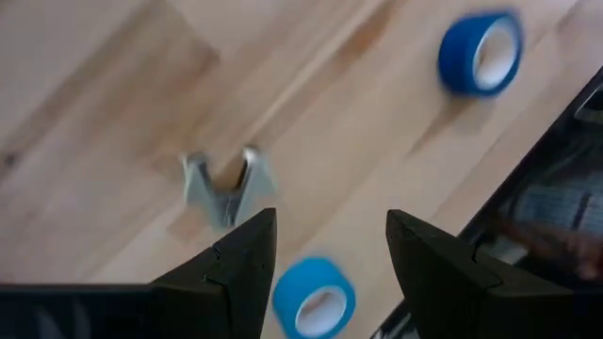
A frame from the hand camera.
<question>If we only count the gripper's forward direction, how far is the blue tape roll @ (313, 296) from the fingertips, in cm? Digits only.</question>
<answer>8.0</answer>
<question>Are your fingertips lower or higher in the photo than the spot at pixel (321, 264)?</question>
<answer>higher</answer>
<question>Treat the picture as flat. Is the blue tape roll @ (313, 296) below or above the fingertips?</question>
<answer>below</answer>
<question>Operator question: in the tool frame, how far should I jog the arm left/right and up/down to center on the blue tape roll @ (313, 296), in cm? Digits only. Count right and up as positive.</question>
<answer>-0.3, -10.4</answer>
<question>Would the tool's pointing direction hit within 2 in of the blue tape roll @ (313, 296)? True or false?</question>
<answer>false</answer>
